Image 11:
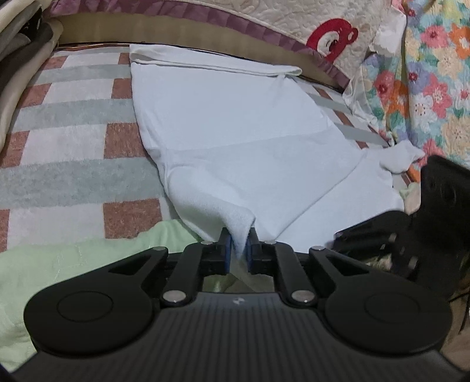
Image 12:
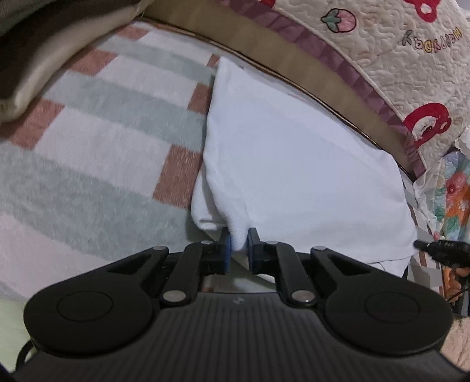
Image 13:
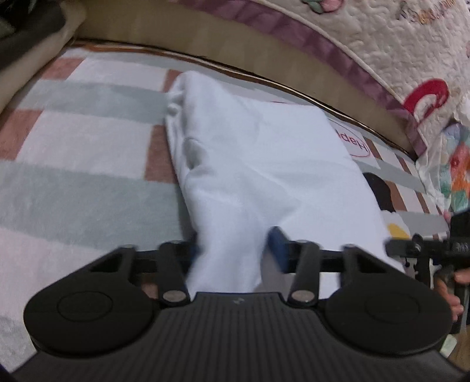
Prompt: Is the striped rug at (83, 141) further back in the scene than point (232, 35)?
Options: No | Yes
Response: No

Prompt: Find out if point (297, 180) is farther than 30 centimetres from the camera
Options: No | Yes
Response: No

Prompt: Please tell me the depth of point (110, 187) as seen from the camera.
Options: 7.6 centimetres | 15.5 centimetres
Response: 15.5 centimetres

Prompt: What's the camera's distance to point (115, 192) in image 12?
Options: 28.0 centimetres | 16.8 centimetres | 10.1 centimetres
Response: 16.8 centimetres

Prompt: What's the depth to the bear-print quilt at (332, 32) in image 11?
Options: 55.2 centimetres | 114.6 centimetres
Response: 55.2 centimetres

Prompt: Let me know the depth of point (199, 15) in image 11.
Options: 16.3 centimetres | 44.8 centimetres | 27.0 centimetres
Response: 44.8 centimetres

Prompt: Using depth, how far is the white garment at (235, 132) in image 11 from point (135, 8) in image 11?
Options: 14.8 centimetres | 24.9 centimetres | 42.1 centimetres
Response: 42.1 centimetres

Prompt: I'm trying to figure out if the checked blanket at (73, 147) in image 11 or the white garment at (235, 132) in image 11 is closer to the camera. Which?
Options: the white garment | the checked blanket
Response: the checked blanket

